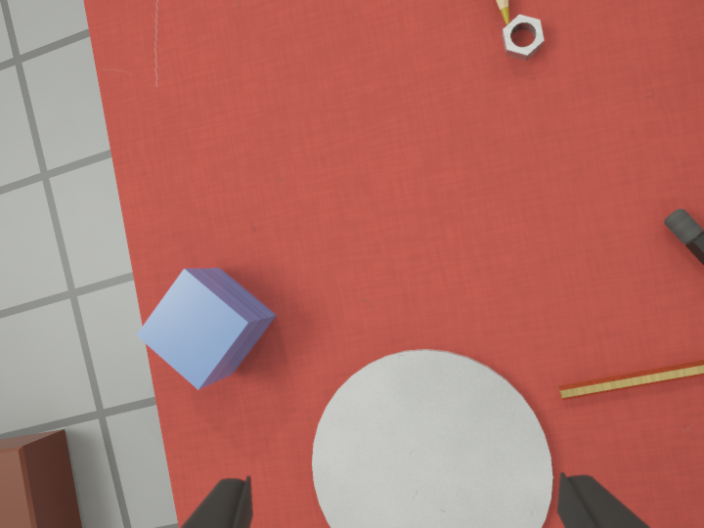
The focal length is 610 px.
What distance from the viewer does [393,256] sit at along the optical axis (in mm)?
230

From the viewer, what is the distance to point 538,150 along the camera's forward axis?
22.0 cm

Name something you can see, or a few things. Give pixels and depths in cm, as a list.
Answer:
- coaster (430, 448): 22.4 cm
- nut (518, 25): 21.7 cm
- cube (205, 326): 21.3 cm

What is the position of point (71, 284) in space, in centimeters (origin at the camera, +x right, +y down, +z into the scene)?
(-11.9, 0.9, 25.8)

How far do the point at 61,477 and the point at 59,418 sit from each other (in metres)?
0.03

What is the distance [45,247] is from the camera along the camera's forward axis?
0.26 metres

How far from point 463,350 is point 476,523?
0.06 metres

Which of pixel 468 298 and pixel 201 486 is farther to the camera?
pixel 201 486

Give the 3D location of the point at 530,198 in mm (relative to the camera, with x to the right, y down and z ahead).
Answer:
(65, -24, 220)

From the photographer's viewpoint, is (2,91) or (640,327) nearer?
(640,327)

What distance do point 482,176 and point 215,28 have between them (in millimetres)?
122

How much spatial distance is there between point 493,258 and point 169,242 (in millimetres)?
129

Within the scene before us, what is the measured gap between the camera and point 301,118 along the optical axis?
0.24 metres

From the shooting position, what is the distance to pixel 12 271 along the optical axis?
0.867ft

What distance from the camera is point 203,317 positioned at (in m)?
0.21

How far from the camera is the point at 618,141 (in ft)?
0.70

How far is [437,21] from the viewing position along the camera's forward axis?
0.23m
